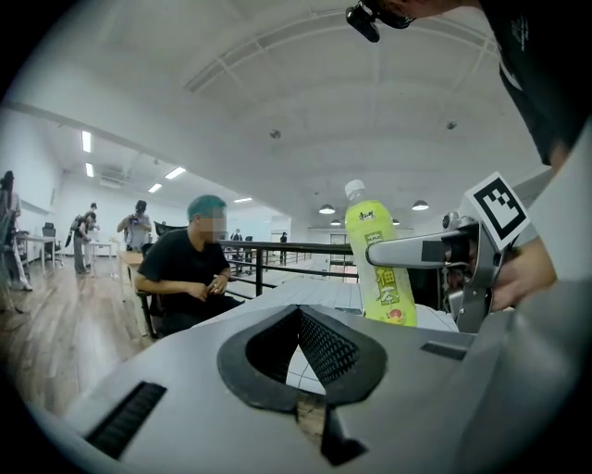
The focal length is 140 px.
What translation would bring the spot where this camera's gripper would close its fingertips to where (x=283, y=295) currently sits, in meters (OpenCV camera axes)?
(-0.069, 0.233, 0.528)

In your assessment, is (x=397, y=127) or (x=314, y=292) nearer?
(x=314, y=292)

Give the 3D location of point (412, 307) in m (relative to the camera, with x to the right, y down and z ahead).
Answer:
(0.138, 0.086, 0.128)

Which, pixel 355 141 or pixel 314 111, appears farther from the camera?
pixel 355 141

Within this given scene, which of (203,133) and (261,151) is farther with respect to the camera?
(261,151)

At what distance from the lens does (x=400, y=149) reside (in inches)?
113.10

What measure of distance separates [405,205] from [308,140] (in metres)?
5.376

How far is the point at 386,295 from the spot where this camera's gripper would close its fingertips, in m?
0.104

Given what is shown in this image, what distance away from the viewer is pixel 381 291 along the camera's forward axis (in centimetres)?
14.5

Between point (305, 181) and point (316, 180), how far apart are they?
407 millimetres

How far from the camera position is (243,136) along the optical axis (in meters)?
2.600

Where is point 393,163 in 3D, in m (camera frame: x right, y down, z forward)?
(2.916, -2.184, 3.422)

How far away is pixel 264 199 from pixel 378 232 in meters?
3.991

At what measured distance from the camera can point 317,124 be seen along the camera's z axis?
8.490 feet

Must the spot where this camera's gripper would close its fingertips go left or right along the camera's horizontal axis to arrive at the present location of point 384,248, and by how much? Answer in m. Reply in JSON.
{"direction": "right", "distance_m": 0.086}

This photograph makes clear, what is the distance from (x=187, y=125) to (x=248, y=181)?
1788mm

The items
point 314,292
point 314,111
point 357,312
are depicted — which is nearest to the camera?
point 357,312

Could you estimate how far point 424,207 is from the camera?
344.5cm

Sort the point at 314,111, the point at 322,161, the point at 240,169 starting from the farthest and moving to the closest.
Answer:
the point at 322,161 > the point at 240,169 > the point at 314,111

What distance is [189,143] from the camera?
167.5 cm

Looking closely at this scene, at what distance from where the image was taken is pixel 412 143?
257.8 cm

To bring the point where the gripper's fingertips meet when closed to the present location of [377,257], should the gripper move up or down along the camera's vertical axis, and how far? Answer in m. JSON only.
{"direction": "up", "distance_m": 0.030}

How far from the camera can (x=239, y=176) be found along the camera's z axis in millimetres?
2868

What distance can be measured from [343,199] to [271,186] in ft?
10.999

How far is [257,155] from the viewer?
312.5 centimetres

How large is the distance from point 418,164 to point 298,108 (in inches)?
148.78

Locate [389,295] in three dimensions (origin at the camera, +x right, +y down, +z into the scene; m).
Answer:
(0.109, 0.070, 0.139)
